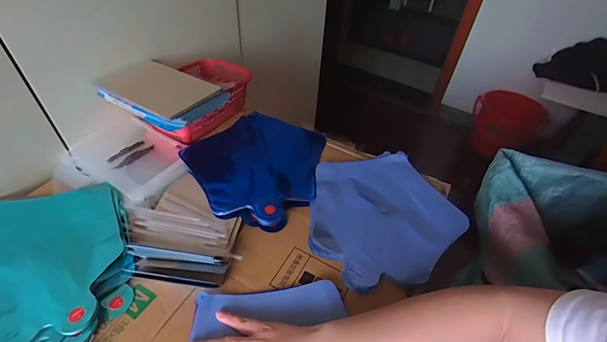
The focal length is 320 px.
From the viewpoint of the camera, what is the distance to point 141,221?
46.1 centimetres

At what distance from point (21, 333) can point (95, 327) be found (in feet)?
0.241

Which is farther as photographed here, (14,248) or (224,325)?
(14,248)

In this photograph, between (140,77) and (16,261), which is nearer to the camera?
(16,261)

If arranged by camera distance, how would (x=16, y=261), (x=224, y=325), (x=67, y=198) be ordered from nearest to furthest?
(x=224, y=325)
(x=16, y=261)
(x=67, y=198)

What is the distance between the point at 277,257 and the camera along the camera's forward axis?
445mm

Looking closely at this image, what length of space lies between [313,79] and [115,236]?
0.975 meters

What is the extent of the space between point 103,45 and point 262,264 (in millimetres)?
566

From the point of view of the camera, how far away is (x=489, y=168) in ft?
1.932

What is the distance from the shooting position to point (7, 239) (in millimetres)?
439

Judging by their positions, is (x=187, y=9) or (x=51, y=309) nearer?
(x=51, y=309)

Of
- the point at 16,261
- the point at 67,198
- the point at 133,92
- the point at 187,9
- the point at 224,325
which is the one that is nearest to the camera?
the point at 224,325

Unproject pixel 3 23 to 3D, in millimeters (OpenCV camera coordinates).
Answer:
(-488, -241, 526)

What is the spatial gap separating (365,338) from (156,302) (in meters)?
0.250

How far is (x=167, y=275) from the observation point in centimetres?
39.0

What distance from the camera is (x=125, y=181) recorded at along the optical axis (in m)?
0.518

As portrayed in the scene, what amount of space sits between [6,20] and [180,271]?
516 millimetres

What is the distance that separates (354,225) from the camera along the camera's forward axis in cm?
47.9

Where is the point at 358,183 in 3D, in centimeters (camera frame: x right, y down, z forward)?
(9.3, 2.2, 54.8)

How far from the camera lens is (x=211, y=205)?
1.583ft

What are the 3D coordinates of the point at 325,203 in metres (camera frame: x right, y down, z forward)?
(0.035, 0.050, 0.507)

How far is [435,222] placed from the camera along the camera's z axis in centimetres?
50.8

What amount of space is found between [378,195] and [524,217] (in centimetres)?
23.0
